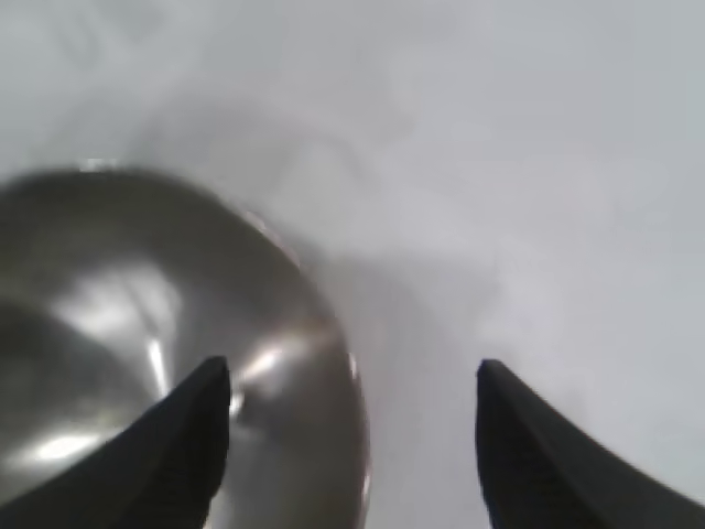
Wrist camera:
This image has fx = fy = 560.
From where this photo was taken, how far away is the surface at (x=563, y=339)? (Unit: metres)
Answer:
0.283 metres
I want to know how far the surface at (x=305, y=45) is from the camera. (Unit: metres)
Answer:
0.317 metres
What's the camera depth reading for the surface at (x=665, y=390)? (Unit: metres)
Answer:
0.276 metres
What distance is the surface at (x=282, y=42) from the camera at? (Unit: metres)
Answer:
0.319 metres
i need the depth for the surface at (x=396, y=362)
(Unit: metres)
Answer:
0.289 metres
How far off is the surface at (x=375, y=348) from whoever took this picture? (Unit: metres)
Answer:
0.291 metres
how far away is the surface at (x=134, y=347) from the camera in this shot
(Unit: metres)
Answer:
0.280 metres
